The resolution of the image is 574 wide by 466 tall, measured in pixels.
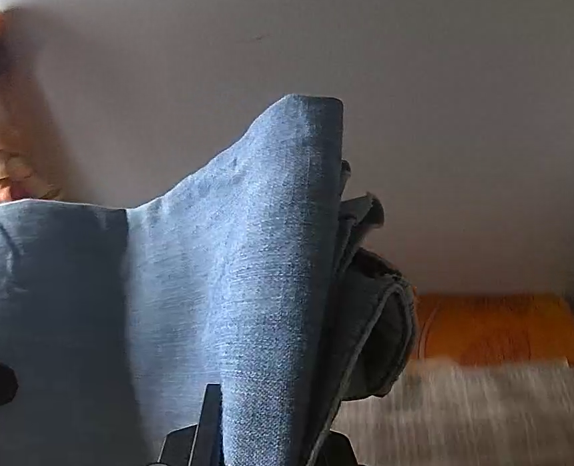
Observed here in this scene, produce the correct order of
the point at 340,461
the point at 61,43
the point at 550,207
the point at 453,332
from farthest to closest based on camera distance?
the point at 453,332
the point at 550,207
the point at 61,43
the point at 340,461

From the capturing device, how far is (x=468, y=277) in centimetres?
31.0

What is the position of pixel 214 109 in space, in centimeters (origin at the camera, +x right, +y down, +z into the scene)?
(-4.5, -8.2, 25.5)

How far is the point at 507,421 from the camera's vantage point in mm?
238

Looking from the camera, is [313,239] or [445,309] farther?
[445,309]

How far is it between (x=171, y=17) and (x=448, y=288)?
0.940ft

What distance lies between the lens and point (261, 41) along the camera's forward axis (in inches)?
8.96

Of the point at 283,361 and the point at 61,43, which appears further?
the point at 61,43

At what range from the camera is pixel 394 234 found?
0.972 ft

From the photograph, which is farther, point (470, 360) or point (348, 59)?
point (470, 360)

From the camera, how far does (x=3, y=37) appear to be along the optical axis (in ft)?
0.72

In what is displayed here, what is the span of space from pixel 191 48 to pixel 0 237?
157mm

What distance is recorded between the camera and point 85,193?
0.970ft

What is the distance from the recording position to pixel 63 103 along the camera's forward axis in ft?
0.83

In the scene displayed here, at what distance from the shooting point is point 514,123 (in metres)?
0.24

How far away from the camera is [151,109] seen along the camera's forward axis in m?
0.26

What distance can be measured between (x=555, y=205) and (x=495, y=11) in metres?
0.15

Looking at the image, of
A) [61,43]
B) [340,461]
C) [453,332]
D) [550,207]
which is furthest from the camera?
[453,332]

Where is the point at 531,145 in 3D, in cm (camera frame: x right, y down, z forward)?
(16.9, -6.5, 24.2)

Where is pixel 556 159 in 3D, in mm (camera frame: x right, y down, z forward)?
(194, -58, 244)

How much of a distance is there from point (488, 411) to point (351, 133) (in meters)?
0.22

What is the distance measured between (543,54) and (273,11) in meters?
0.17

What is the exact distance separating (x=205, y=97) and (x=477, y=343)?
27.9cm
